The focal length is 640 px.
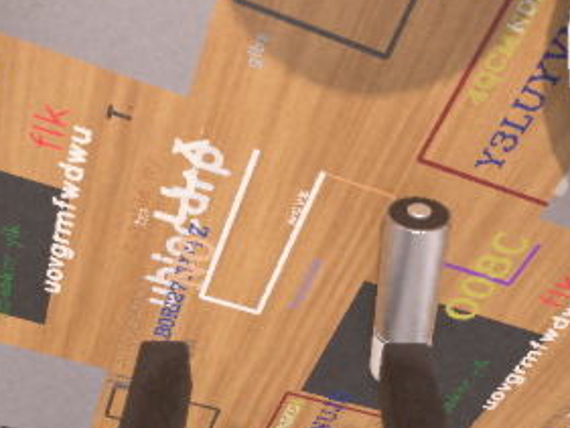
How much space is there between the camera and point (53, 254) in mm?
223

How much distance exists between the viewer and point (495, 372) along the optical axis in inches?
10.01

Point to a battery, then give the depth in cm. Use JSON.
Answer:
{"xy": [410, 272], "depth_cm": 20.0}

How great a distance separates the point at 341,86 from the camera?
189mm

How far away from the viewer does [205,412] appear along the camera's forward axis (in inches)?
10.57

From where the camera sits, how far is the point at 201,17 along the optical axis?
0.587 ft

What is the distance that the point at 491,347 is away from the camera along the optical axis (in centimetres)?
24.7

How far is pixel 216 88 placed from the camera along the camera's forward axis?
0.190 meters

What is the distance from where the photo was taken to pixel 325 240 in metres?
0.219
